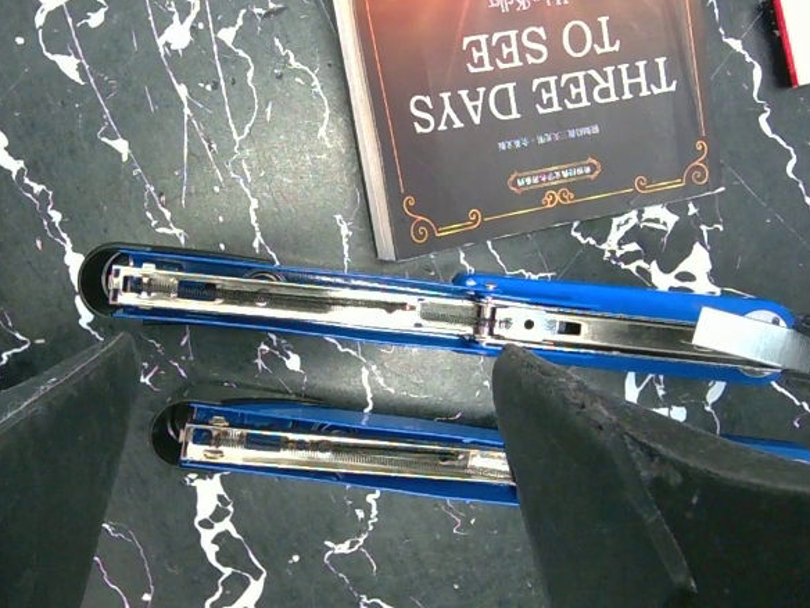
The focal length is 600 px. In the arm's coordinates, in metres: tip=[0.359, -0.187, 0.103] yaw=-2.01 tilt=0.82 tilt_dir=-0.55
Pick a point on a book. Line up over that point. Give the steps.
Book: pixel (520, 45)
Where the gripper would land: (292, 321)
Gap right in the image ≈ 0.087 m
Gap up in the image ≈ 0.102 m
Image right, in the arm's axes = (cos(yaw), sin(yaw)) = (cos(-2.01), sin(-2.01)) = (-0.425, -0.905)
Image up, in the arm's axes = (-sin(yaw), cos(yaw)) = (0.905, -0.425)
Move = gap right × image right + gap up × image up = 0.087 × (-0.425, -0.905) + 0.102 × (0.905, -0.425) = (0.055, -0.122) m
Goal = tip + move = (0.359, -0.187) + (0.055, -0.122) = (0.414, -0.309) m
Length of the move = √(0.055² + (-0.122)²) = 0.134 m
Lined up already (within 0.02 m)? 0.134 ≥ 0.02, so no
